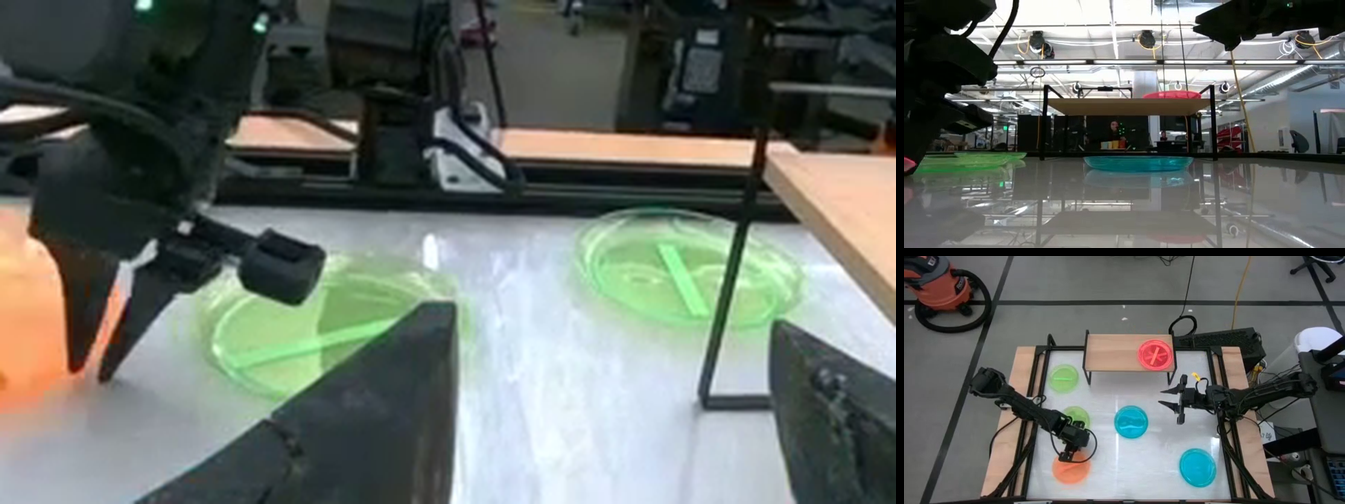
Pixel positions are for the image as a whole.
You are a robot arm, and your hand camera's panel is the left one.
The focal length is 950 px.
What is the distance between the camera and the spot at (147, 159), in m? The spot at (147, 159) has a depth from the camera of 0.390 meters.
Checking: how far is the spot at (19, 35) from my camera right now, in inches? From the viewpoint of this photo, the spot at (19, 35) is 13.9 inches away.
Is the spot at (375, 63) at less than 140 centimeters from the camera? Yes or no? Yes.
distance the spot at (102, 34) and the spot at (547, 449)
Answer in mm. The actual distance between the spot at (102, 34) and the spot at (547, 449) is close to 268 millimeters.
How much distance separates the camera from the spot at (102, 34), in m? The spot at (102, 34) lies at roughly 0.346 meters from the camera.
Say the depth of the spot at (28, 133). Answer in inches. From the lens, the spot at (28, 133) is about 16.4 inches away.
